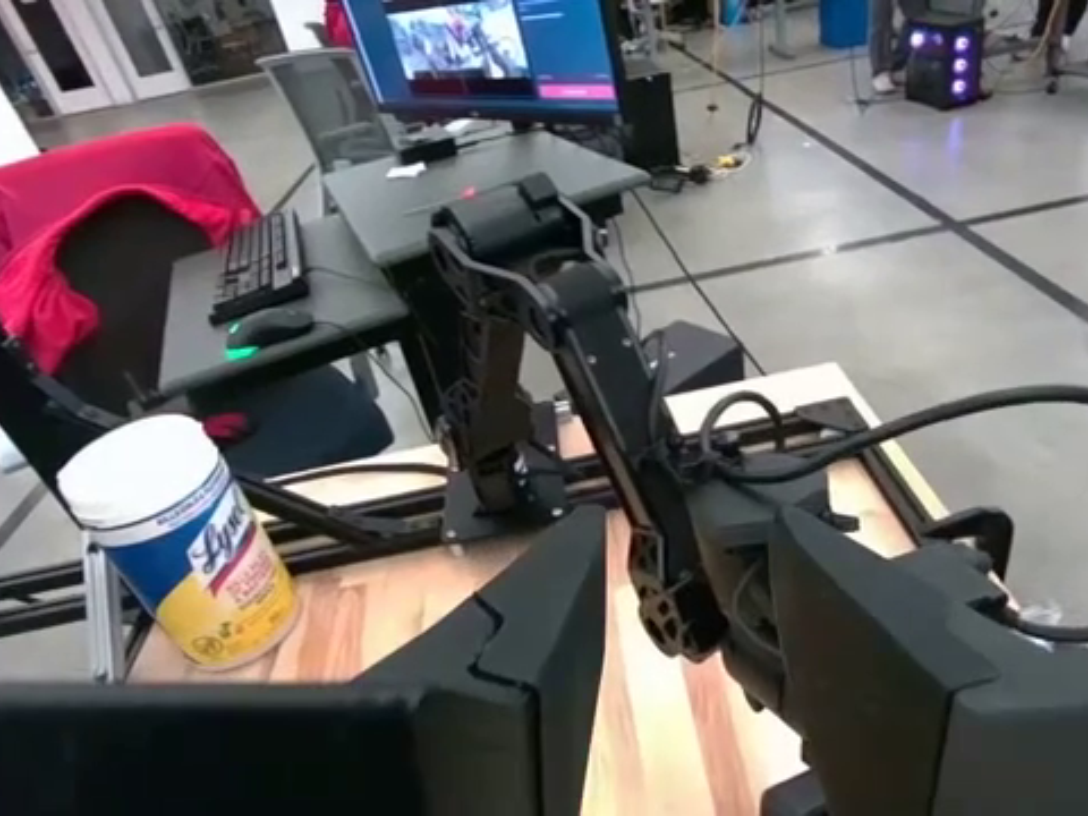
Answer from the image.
**Which side of the monitor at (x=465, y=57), left or right as the camera sees it, would you poke so that it slides farther from the wipes canister?**
Left.

**If a robot wrongly reported which side of the monitor the wipes canister is on, what did it report, right or left?**
Right.

**If a depth image from this camera shows near things brighter, would the monitor appear brighter than the wipes canister?**
No.

**Cropping away the lower part of the picture bit by bit, which of the wipes canister or the monitor is the last to remain?**
The monitor.

